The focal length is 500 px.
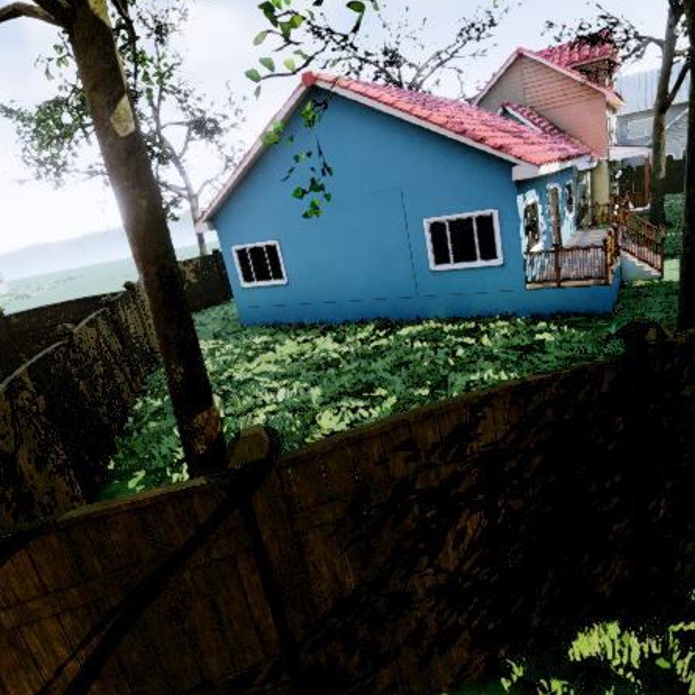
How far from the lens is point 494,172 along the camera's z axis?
11810 mm

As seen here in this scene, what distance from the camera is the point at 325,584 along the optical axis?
11.3ft

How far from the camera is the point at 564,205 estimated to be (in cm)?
1759

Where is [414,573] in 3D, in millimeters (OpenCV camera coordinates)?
(495, 1626, 3592)

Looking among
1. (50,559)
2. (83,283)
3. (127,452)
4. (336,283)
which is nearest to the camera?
(50,559)

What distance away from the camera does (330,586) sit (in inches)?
136

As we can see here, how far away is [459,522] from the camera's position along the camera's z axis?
141 inches

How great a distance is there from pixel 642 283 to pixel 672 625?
1208 centimetres

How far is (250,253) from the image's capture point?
16.7 metres

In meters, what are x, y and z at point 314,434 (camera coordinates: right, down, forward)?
(-0.52, 1.44, 8.41)

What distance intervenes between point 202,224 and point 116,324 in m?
5.96

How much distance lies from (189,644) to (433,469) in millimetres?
1926

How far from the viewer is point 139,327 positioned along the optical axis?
1481cm

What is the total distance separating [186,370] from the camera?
20.5 ft

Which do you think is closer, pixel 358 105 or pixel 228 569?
pixel 228 569

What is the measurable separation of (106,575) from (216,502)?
2.42 ft

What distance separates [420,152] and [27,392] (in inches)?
394

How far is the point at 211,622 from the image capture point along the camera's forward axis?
332cm

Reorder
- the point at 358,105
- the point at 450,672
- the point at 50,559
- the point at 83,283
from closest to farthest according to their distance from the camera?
the point at 50,559
the point at 450,672
the point at 358,105
the point at 83,283

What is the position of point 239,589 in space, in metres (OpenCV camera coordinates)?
(-0.68, 1.56, 3.31)

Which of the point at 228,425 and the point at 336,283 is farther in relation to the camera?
the point at 336,283

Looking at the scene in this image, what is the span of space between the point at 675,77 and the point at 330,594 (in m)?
51.9
